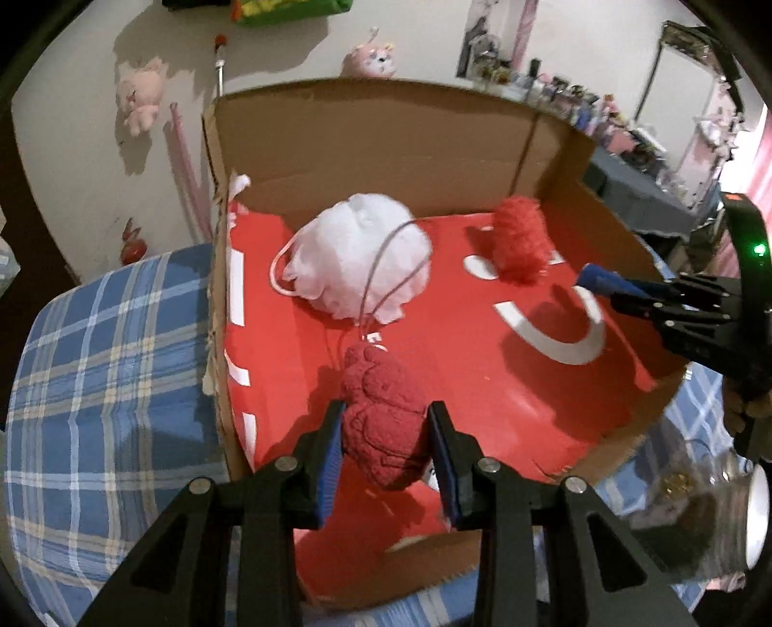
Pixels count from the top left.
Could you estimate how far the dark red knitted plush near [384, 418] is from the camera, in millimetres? approximately 104 millimetres
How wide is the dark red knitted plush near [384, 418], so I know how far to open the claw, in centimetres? approximately 3.2 centimetres
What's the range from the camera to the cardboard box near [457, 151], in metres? approximately 0.224 metres
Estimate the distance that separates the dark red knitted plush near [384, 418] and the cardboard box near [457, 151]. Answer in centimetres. approximately 23.8 centimetres
